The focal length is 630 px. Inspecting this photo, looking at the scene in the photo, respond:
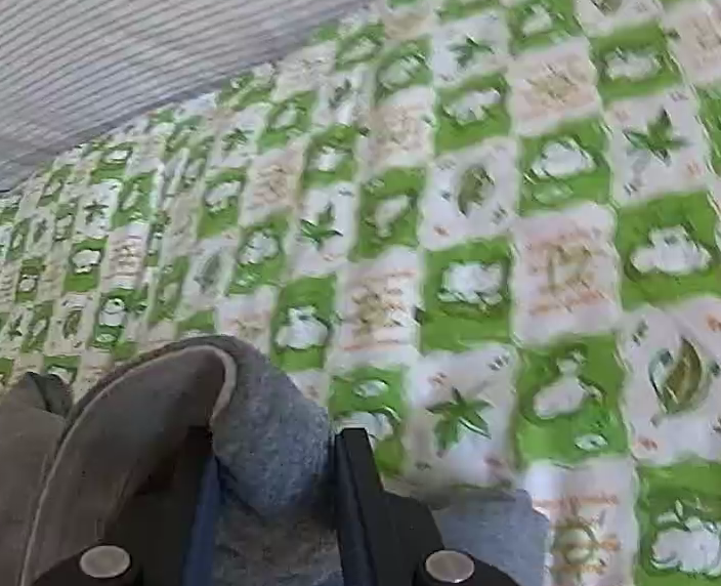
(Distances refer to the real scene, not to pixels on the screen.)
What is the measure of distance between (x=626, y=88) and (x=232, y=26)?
34.4 cm

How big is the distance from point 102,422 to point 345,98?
0.25 m

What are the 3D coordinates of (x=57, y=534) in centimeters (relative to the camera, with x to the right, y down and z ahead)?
(-6.5, 5.4, 12.0)

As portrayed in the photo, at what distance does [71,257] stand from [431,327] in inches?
12.93

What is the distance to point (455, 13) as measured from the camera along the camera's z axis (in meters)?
0.32

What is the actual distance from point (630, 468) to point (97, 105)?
22.39 inches

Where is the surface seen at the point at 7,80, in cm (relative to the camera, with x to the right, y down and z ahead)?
(-35.4, -21.9, 54.3)

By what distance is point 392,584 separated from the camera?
78 mm

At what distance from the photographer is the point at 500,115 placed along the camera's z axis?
267 mm

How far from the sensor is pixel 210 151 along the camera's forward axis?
395 mm

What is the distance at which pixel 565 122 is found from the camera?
24.6cm

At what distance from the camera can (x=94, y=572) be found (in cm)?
7.2

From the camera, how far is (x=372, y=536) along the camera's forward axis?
0.09 m

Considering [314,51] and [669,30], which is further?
[314,51]

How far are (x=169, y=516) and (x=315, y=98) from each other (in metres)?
0.30

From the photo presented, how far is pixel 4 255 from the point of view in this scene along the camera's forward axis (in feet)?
1.69

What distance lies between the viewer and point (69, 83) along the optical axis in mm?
541

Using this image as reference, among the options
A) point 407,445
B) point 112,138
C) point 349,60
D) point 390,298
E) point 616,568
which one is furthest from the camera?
point 112,138

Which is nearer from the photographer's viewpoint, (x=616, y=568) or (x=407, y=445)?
(x=616, y=568)

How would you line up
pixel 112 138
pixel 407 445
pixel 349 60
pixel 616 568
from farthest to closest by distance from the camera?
1. pixel 112 138
2. pixel 349 60
3. pixel 407 445
4. pixel 616 568

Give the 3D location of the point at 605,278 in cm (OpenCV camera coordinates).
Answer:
(8.4, -0.5, 20.4)

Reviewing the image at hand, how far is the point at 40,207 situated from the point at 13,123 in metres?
0.17

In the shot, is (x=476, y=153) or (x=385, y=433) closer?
(x=385, y=433)
